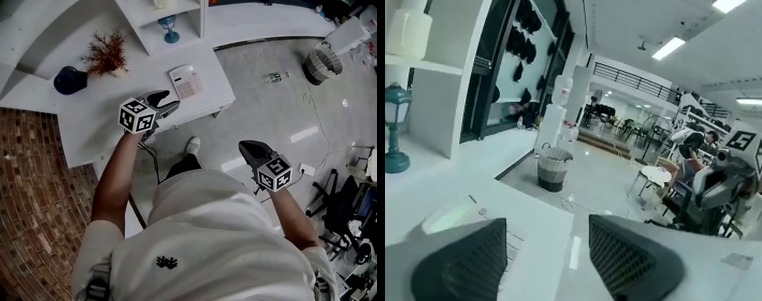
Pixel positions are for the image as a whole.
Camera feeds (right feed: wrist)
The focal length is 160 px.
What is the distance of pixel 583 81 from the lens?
141.64 inches

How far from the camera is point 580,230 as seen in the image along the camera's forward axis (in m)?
1.413

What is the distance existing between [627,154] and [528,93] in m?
3.283

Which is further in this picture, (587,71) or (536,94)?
(587,71)

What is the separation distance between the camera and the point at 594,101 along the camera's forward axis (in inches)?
199.46

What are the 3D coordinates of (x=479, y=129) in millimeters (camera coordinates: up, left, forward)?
(200, 882, 1345)

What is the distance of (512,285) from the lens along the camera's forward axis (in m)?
0.183

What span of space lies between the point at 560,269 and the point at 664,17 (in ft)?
11.186

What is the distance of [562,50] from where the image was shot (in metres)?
3.043

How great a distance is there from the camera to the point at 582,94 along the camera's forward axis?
3.658 m

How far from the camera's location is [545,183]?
1.750m

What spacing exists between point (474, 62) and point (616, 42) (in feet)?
12.929

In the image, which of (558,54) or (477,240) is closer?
(477,240)

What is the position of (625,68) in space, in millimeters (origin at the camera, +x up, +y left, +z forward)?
(2608, -1722, 4853)

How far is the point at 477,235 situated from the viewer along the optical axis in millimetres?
66

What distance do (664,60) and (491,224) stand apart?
15.994ft
